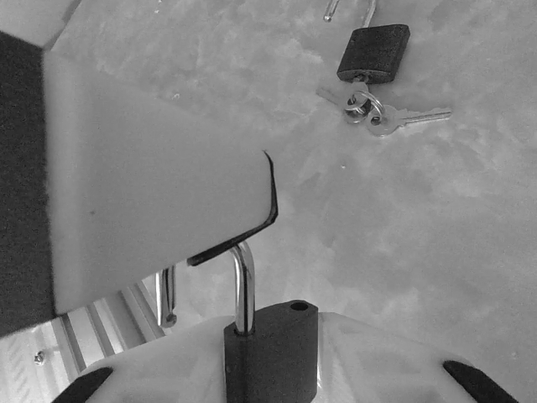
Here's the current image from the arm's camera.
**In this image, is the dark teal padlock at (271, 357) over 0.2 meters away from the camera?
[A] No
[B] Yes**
[A]

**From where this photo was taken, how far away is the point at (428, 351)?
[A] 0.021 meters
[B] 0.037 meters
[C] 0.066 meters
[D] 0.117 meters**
[C]

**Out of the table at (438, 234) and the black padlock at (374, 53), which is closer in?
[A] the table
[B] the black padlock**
[A]

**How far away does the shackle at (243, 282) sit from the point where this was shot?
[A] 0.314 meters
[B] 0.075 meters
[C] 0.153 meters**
[B]

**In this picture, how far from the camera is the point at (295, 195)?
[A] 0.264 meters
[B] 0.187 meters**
[B]

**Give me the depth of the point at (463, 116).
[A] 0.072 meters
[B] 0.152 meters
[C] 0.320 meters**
[B]

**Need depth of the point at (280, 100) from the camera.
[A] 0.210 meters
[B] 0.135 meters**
[A]

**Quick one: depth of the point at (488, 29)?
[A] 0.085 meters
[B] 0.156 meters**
[B]

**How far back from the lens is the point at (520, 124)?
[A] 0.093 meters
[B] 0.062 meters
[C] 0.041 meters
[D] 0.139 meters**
[D]

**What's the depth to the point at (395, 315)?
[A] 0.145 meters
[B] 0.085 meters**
[A]

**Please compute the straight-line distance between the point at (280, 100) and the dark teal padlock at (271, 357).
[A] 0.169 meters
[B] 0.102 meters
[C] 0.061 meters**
[A]

